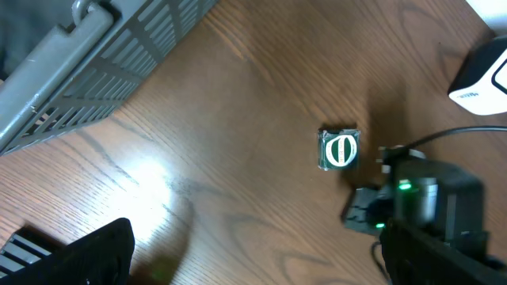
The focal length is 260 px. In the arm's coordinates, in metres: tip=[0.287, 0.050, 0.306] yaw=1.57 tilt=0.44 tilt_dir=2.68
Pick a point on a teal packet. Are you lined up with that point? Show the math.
Teal packet: pixel (338, 142)
Where the gripper would land: (212, 151)
Offset right in the picture ≈ 0.198 m
Offset up in the picture ≈ 0.016 m
Picture right, in the arm's axes = (cos(yaw), sin(yaw)) = (cos(1.57), sin(1.57)) = (0.001, 1.000)
Picture up, in the arm's axes = (-sin(yaw), cos(yaw)) = (-1.000, 0.001)
Move = offset right × picture right + offset up × picture up = 0.198 × (0.001, 1.000) + 0.016 × (-1.000, 0.001) = (-0.016, 0.198) m
New position = tip + move = (0.287, 0.050) + (-0.016, 0.198) = (0.271, 0.248) m
Distance to move = √((-0.016)² + 0.198²) = 0.199 m
Lined up (within 0.02 m)? 0.199 ≥ 0.02, so no
